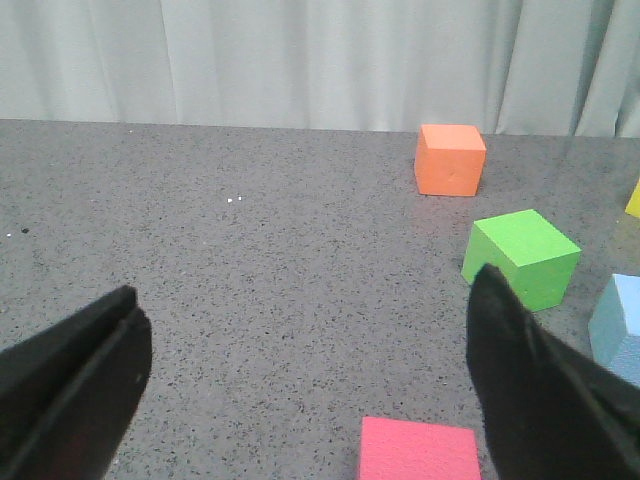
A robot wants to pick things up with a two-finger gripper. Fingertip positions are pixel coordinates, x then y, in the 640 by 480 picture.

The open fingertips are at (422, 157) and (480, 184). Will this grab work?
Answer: No

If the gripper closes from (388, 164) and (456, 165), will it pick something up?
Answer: No

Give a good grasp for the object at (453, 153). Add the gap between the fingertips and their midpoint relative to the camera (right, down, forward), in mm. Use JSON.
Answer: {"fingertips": [[416, 147], [484, 176]], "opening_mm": 90, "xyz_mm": [146, -65, 563]}

